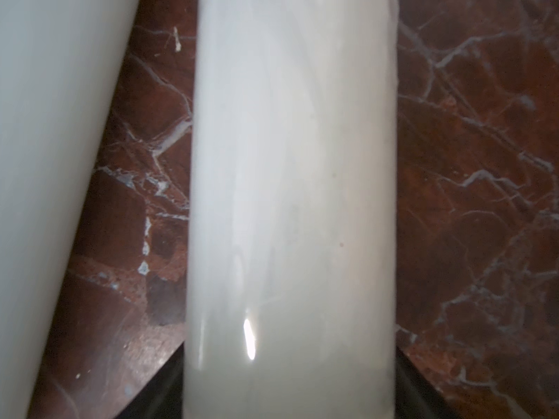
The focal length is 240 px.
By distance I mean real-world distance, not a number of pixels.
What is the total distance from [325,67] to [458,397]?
6.15 inches

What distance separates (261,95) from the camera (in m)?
0.065

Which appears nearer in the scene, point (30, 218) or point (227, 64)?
point (227, 64)

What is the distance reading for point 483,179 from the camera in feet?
0.387

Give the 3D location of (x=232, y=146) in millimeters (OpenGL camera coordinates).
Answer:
(-14, 17, -68)

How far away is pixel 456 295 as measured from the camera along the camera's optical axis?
4.62 inches

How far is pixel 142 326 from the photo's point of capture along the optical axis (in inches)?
4.82

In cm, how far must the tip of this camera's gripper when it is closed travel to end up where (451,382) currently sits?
9.3

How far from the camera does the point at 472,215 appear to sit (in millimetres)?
118

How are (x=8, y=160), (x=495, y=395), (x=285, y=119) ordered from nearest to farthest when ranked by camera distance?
(x=285, y=119) < (x=8, y=160) < (x=495, y=395)

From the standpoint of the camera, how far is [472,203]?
118mm

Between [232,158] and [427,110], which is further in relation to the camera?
[427,110]

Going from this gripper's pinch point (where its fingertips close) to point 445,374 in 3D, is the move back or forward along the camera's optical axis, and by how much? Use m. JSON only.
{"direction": "forward", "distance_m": 0.022}

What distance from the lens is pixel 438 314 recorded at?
0.386 ft

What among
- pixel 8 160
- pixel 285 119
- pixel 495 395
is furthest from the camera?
pixel 495 395

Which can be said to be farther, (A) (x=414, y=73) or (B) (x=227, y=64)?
(A) (x=414, y=73)

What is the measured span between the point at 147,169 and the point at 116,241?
0.126ft

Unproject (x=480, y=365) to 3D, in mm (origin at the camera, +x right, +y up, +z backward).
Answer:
(102, -74, -116)

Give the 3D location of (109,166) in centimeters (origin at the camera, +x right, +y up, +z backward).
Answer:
(-8.8, 2.1, -12.5)

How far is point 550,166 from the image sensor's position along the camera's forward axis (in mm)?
117

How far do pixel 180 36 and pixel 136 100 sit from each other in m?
0.039

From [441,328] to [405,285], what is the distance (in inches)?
1.08

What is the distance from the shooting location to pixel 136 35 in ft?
0.412

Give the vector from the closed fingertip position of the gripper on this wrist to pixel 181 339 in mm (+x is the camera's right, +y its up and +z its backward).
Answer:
(-53, -11, -27)

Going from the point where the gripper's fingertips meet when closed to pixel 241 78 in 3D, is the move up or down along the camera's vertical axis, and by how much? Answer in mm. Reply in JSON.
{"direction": "up", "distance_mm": 86}

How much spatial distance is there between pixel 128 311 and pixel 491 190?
195 mm
